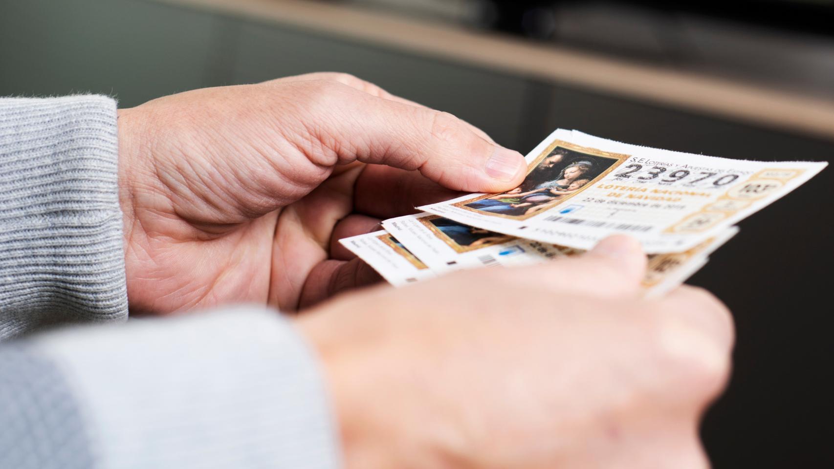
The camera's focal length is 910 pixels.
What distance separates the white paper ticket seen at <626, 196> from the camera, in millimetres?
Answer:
302
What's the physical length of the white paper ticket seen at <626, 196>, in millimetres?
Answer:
132
